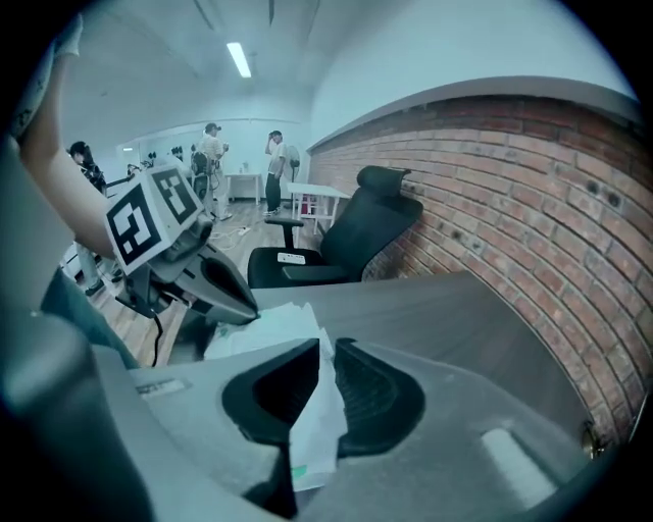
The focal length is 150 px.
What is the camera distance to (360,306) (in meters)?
0.267

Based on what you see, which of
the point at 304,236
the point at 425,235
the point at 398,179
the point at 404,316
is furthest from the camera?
the point at 304,236

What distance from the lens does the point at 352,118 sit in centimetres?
105.9

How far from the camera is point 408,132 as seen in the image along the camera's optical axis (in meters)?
0.687

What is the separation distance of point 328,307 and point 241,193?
443.7cm

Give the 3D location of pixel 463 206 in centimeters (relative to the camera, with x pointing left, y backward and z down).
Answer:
(-54.7, -48.1, -22.2)

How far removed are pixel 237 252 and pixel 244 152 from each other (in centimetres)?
304.0

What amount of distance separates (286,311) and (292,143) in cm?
441.9

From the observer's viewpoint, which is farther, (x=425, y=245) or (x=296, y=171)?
(x=296, y=171)

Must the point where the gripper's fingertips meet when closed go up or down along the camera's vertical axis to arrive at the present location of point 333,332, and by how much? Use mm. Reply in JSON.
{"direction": "down", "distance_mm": 53}

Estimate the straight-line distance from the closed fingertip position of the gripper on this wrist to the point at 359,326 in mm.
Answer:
145

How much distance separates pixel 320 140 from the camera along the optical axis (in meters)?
2.072

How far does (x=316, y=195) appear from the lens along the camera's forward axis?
1.395m

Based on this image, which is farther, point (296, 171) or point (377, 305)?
point (296, 171)

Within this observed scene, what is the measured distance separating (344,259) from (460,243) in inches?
22.99

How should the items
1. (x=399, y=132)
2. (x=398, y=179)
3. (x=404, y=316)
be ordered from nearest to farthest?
1. (x=404, y=316)
2. (x=398, y=179)
3. (x=399, y=132)

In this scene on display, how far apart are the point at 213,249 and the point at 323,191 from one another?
5.268ft

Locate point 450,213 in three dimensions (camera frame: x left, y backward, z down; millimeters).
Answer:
(-529, -545, -206)

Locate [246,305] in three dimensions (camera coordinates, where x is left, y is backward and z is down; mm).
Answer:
(100, -172, 54)

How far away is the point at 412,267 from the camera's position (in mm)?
774

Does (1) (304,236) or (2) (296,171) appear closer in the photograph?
(1) (304,236)

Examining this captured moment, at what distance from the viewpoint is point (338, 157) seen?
1.793m

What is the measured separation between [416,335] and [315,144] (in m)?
3.204

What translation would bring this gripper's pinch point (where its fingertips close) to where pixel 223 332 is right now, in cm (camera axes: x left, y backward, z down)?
(10.9, -3.7, 2.7)

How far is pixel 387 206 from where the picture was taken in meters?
0.772

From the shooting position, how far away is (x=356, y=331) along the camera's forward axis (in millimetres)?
221

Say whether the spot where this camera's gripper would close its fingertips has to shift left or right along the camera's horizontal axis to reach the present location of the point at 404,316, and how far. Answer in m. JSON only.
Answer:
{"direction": "right", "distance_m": 0.148}
